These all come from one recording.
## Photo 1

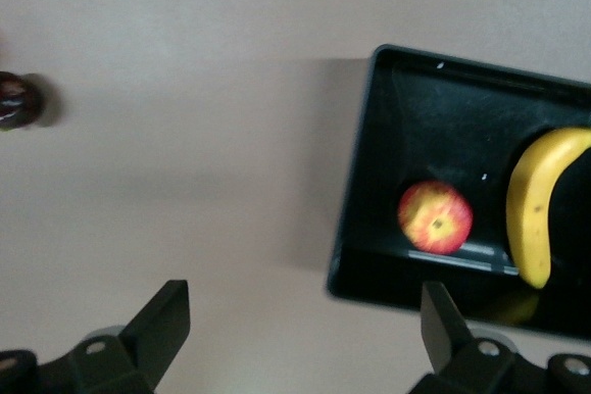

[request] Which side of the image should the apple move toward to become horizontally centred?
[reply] Left
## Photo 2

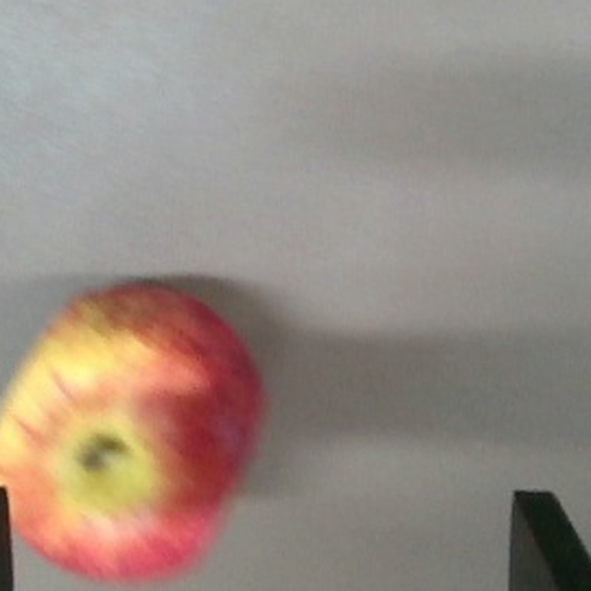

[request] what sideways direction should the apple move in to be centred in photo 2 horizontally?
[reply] Right
